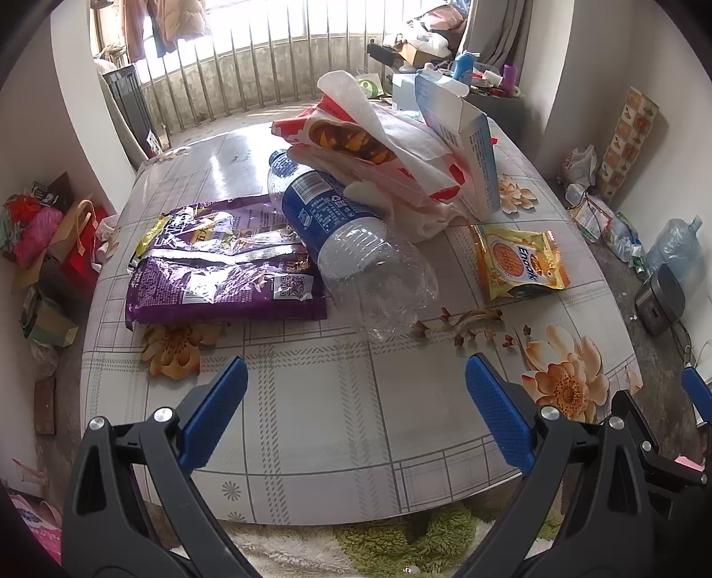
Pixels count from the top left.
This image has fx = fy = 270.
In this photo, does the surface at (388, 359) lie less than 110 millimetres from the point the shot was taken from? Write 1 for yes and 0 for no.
0

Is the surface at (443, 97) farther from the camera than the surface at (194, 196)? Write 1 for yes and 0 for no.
0

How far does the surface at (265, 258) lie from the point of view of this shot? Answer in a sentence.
The surface at (265, 258) appears at a camera distance of 243 millimetres.

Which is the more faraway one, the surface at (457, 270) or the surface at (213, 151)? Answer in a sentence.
Comparing the surface at (213, 151) and the surface at (457, 270), the more distant object is the surface at (213, 151).

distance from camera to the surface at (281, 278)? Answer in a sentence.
Measured from the camera, the surface at (281, 278) is 219 millimetres away.

